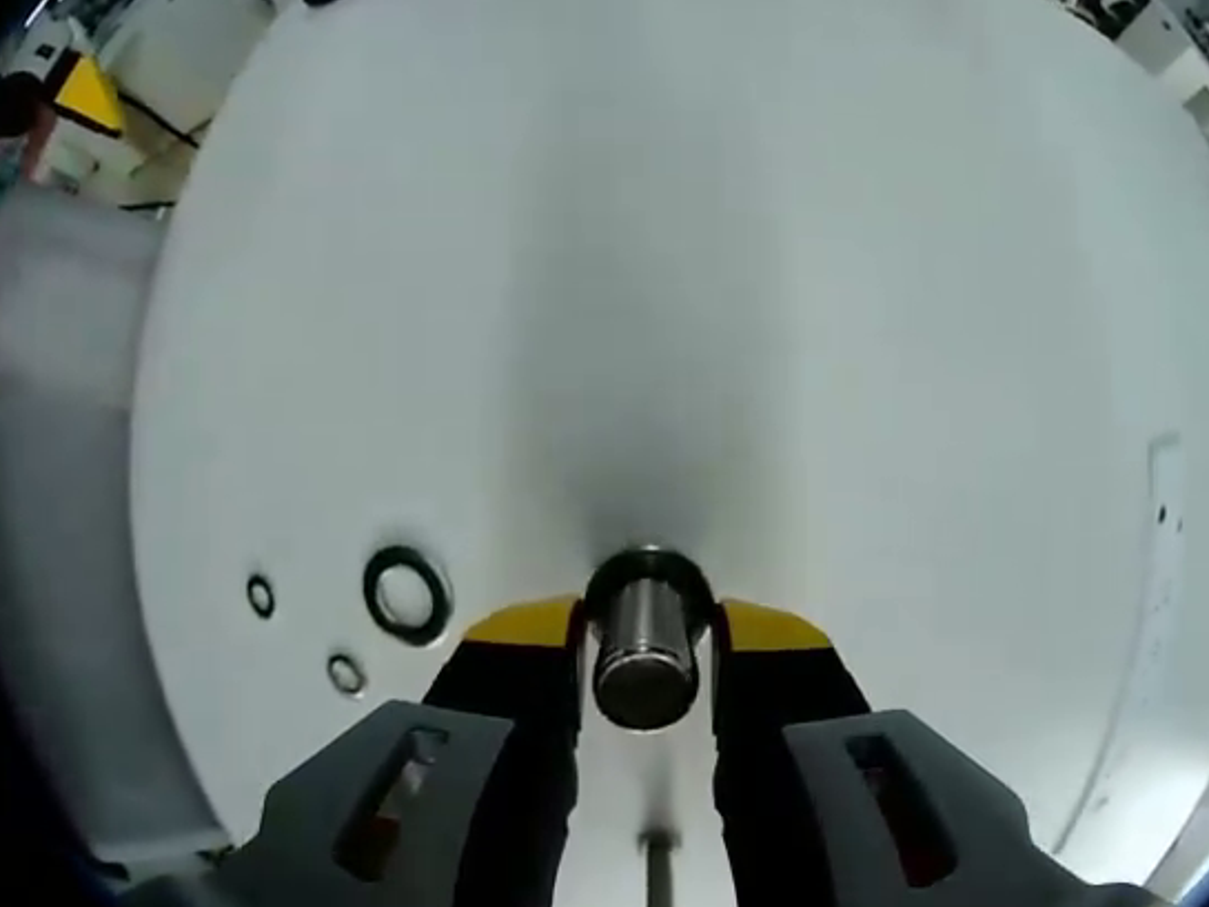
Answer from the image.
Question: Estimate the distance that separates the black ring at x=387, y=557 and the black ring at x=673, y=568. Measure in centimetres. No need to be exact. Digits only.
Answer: 10

